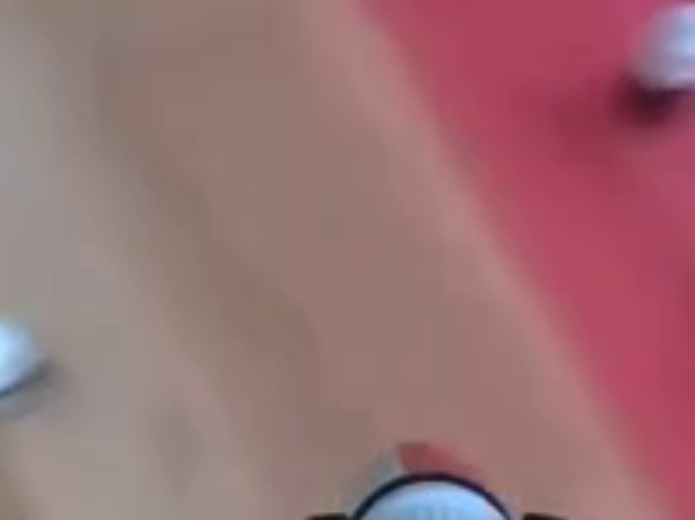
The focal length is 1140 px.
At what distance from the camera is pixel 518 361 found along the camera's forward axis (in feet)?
1.003

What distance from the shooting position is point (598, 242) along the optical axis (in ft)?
1.035

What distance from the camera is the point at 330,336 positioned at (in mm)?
307

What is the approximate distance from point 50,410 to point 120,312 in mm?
32

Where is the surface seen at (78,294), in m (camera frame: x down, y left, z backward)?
(0.010, 0.074, -0.310)

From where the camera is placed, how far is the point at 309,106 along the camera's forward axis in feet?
1.069

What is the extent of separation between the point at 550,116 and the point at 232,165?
0.298 ft

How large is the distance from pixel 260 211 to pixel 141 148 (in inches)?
1.51

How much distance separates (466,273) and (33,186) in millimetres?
123

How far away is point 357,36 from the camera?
0.332 meters

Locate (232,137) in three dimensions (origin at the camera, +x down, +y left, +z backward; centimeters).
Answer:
(-3.4, 3.2, -32.3)

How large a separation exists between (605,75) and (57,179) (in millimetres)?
158

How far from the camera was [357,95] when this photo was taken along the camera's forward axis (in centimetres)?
32.7

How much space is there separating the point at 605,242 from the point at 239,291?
0.335 ft

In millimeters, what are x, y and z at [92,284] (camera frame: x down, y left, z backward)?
(7, 70, -311)

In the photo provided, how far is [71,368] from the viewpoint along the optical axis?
30.4 centimetres

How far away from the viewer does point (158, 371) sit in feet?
0.998

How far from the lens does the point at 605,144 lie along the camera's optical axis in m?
0.324
